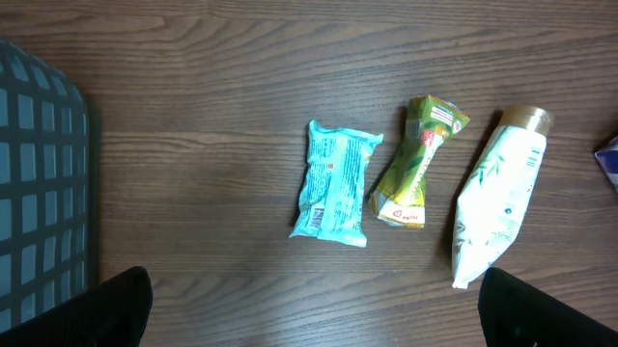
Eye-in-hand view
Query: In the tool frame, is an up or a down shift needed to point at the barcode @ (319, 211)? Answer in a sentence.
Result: Go down.
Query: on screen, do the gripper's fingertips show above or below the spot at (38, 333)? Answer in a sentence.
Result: The gripper's fingertips appear above the spot at (38, 333) in the picture.
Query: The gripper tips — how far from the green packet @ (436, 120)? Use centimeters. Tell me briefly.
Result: 24.9 cm, roughly.
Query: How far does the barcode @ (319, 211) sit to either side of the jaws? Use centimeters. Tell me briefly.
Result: 1.0 cm right, more or less.
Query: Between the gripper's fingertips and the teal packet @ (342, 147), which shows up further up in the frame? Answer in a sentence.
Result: In the frame, the teal packet @ (342, 147) appears further up.
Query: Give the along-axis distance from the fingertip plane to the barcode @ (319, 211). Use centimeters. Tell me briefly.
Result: Something like 20.9 cm.
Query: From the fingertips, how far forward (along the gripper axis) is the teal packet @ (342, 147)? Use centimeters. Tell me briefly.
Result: Something like 23.5 cm.
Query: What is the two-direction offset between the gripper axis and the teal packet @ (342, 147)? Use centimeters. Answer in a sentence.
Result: You'd move 3.4 cm right and 4.7 cm down.
